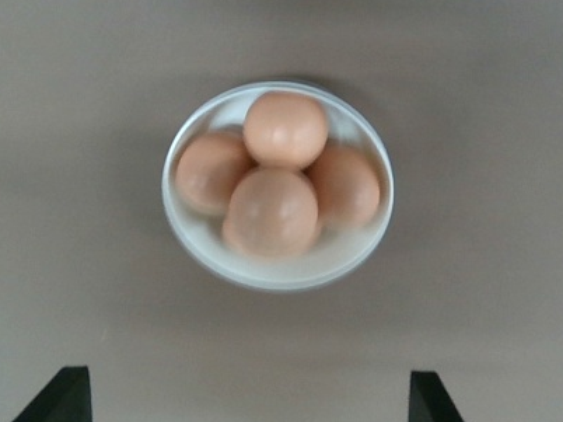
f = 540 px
How far would I have to move to get from point <62, 373> to the top egg at <286, 129> in a straight line?
About 5.9 inches.

Estimate the real-world distance between point <409, 332> and point <14, 407>.
About 12.6 inches.

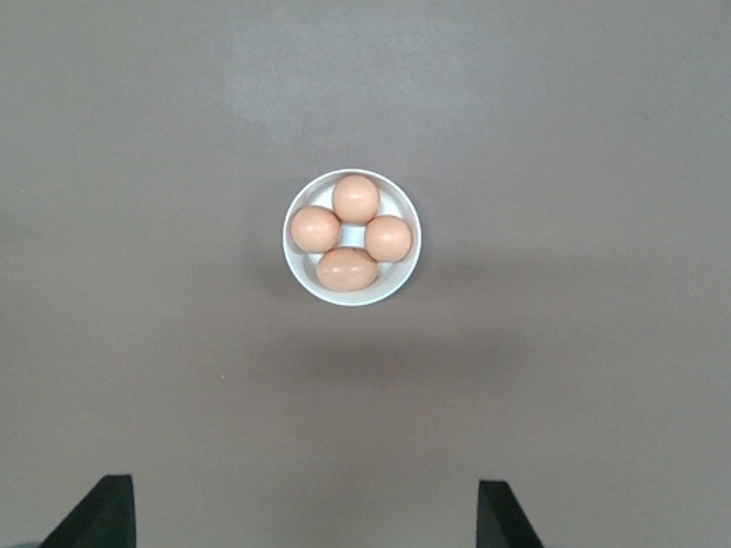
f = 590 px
How far would I have to move to get from the bowl at <352, 292> to point <178, 396> in a straight line?
About 8.6 inches.

Estimate the real-world distance between point <38, 461> and point <283, 441>.
About 10.4 inches.

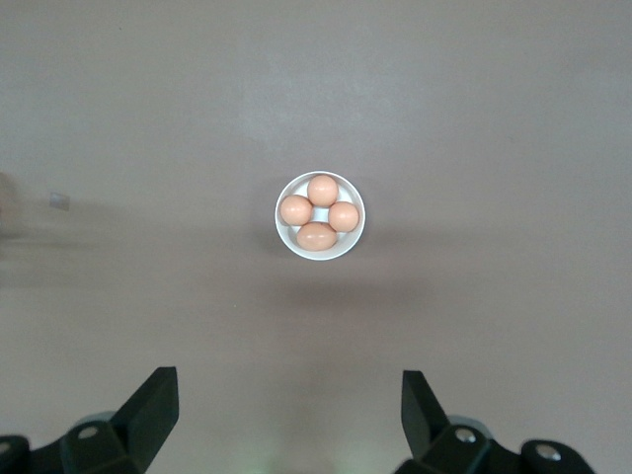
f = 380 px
How far would I have to move to get from point <346, 266> to the white bowl at <350, 242> in a straight line?
About 2.4 inches.

Estimate the real-world distance between point <371, 63> and point <165, 110>.
About 11.5 inches.

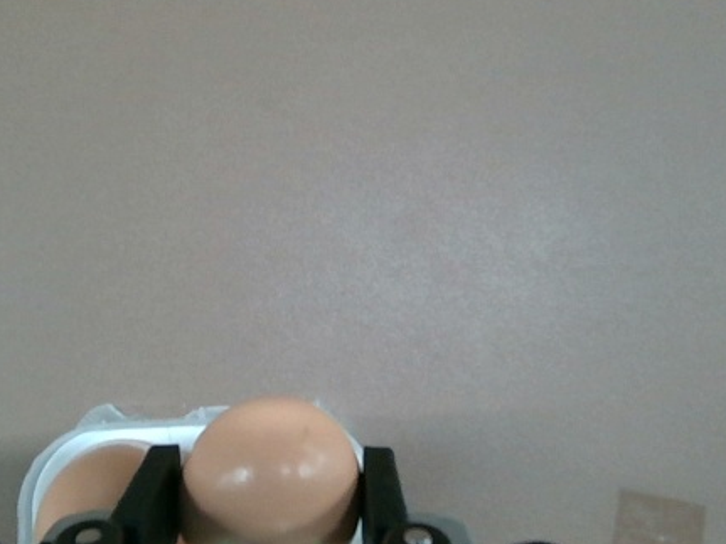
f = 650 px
How far would I have to move to get from point <272, 292> to the egg at <273, 496> in a straight line?
About 4.1 inches.

Estimate the real-world distance between point <216, 68> and point <573, 374>.
About 6.8 inches.

